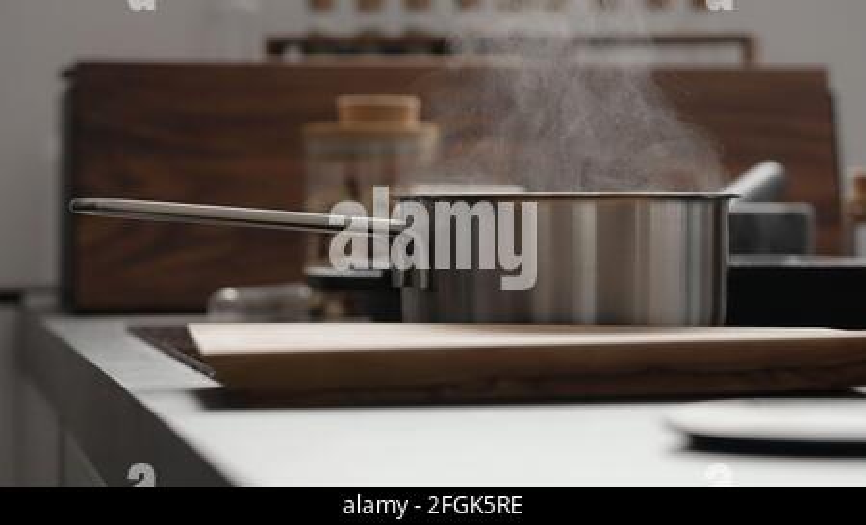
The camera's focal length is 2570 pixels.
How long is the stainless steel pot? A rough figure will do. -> about 0.4 meters
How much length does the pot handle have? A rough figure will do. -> about 0.2 meters
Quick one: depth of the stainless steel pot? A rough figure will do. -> about 1.4 meters
